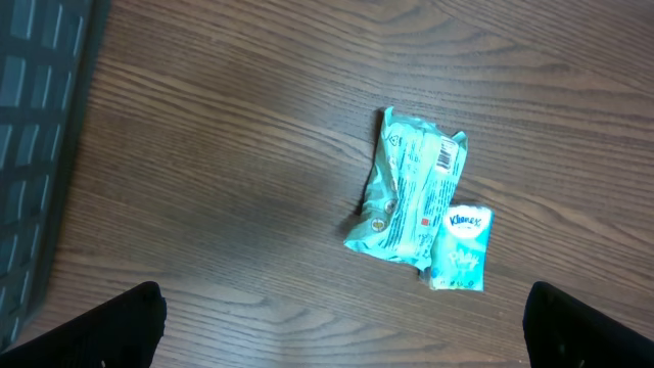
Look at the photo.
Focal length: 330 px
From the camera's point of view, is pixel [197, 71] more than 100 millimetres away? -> yes
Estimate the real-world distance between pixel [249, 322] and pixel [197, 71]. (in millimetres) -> 226 millimetres
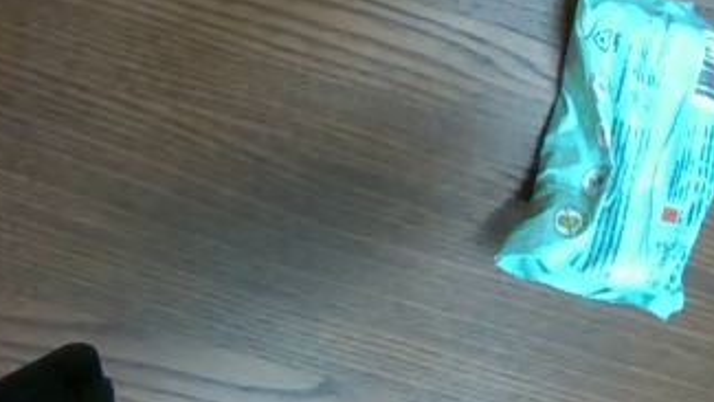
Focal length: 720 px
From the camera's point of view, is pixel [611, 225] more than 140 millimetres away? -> yes
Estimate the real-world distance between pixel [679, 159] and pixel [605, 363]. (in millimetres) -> 102 millimetres
